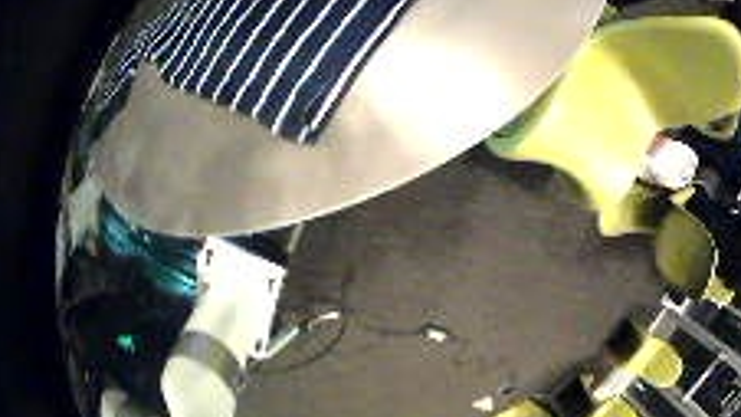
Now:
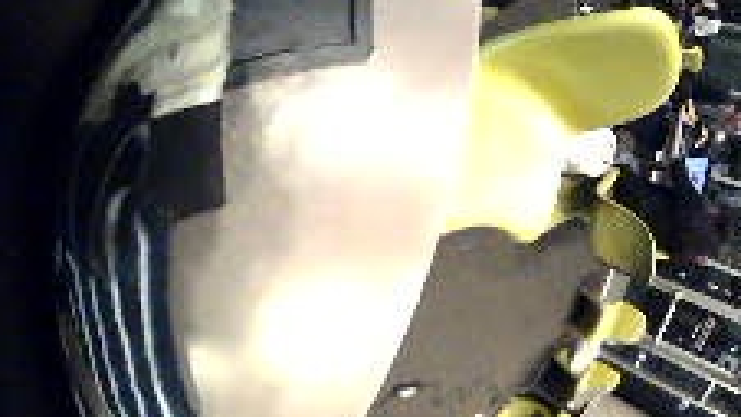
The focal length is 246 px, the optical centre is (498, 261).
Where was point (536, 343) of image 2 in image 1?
[569, 351]
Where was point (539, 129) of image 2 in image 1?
[631, 110]
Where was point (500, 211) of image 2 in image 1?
[585, 161]
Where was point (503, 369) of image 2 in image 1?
[529, 360]
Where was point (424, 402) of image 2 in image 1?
[446, 356]
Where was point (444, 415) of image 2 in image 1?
[458, 380]
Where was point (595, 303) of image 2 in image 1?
[638, 334]
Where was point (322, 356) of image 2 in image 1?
[486, 72]
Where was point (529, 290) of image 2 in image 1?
[580, 289]
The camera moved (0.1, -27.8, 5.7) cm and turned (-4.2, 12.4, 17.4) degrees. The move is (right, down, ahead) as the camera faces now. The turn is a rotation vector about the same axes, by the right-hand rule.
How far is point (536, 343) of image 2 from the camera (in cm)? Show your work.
Match in image 1: (569, 351)
Lens distortion: small
Corrected for the turn = (569, 351) rotated by (4.2, -12.4, -17.4) degrees = (533, 312)
Shift in y = 312 - 343 = -31 px
Pixels from centre = 312 - 261 = 51 px
Depth = (focal length * move down - pixels from centre * move ahead) / shift = (246 * (-27.8) - 51 * 5.7) / (-31) = (-6838.8 - 290.7) / (-31) = -7129.5 / (-31) = 230.0 cm
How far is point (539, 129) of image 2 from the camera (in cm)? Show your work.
Match in image 1: (631, 110)
Lens distortion: too large to triangulate
Depth ≈ 67.5 cm
